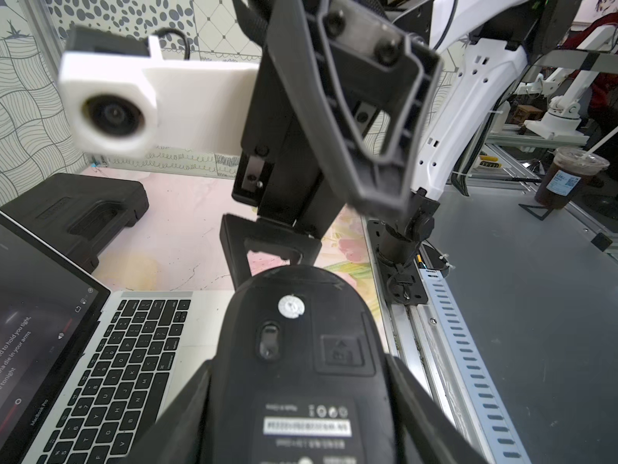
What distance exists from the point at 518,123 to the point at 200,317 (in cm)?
141.2

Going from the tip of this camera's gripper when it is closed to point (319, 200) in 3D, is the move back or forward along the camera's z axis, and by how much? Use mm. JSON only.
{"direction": "forward", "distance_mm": 62}

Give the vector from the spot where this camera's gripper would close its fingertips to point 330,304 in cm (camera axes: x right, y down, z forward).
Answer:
(1.1, -2.2, 0.5)

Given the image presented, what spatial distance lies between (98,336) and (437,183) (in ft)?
1.65

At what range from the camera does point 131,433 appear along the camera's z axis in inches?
10.72

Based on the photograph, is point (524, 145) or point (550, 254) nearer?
point (550, 254)

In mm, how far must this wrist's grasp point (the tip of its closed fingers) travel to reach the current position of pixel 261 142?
99

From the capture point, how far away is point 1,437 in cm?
24.3

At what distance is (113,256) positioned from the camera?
45.1cm

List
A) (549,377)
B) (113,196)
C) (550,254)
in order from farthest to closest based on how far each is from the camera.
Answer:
1. (550,254)
2. (113,196)
3. (549,377)

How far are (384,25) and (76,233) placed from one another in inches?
20.73

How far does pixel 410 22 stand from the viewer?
19.8 cm

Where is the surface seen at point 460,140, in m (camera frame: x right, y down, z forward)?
(0.205, -0.116, 0.357)

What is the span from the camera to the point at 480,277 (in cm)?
49.5

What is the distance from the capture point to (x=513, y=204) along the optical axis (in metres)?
0.69

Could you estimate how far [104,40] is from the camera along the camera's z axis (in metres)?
0.10

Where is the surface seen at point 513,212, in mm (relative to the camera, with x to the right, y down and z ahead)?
(506, -45, 664)

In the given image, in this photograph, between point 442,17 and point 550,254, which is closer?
point 442,17

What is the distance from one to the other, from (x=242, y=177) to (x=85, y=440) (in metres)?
0.32

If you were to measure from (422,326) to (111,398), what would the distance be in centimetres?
41.7

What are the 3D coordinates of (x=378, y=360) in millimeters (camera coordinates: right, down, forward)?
(22, 39, 86)

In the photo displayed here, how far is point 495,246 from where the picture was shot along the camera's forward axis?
564mm

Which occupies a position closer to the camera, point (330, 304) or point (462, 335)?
point (330, 304)

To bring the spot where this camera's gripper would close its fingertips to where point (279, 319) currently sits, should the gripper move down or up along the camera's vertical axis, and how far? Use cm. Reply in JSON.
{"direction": "up", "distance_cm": 1.9}

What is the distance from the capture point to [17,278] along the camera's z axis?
0.29m

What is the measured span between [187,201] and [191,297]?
0.880ft

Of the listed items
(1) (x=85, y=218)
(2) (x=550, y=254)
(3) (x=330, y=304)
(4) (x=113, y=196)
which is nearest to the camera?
(3) (x=330, y=304)
